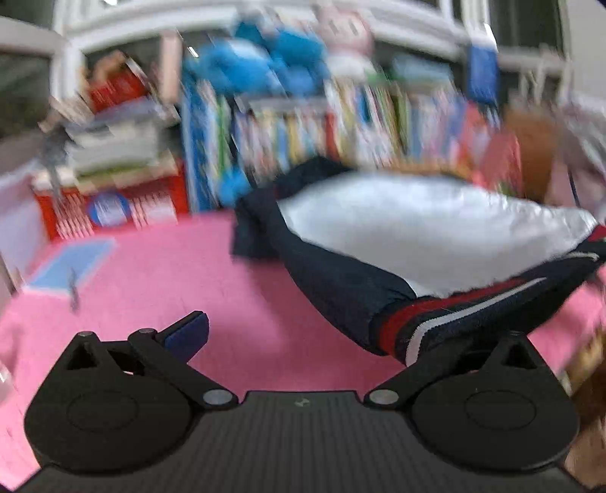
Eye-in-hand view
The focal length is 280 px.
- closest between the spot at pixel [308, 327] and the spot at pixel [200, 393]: spot at pixel [200, 393]
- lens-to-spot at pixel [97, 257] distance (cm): 32.9
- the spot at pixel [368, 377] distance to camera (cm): 16.9
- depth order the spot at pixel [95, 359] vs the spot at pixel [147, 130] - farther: spot at pixel [147, 130]
